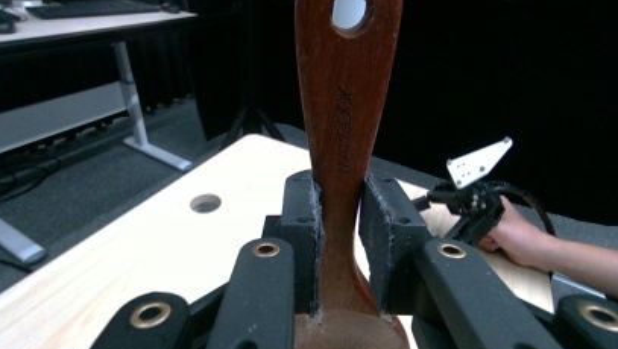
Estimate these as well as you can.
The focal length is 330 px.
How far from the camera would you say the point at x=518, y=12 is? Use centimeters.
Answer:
112.6
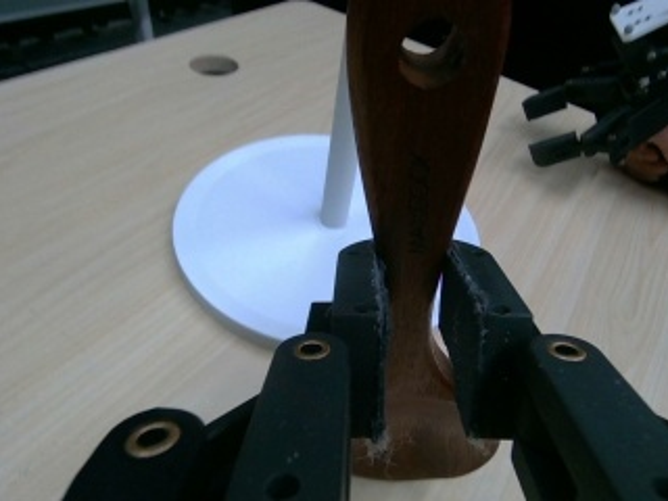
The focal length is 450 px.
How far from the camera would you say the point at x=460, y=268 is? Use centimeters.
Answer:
9.0
